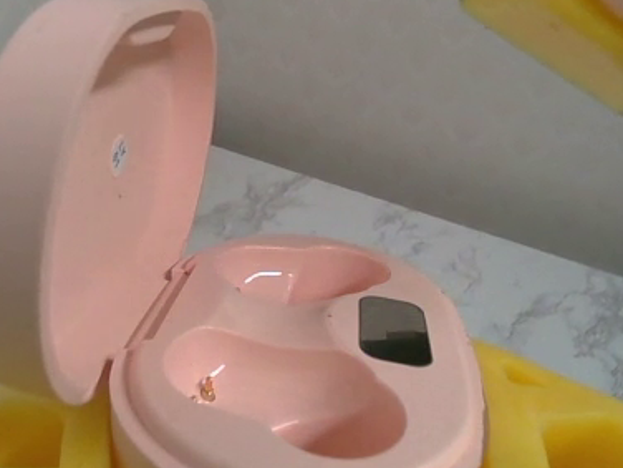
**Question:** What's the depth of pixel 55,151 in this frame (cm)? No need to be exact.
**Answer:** 5 centimetres.

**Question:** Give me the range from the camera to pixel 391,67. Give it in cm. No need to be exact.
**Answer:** Depth: 74 centimetres.

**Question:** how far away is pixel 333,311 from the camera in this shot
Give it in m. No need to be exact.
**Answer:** It's about 0.08 metres away.

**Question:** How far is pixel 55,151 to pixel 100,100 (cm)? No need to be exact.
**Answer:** Around 2 centimetres, point to point.

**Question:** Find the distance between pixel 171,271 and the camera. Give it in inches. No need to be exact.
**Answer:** The camera is 3 inches from pixel 171,271.

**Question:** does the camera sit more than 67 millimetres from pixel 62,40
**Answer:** Nope.

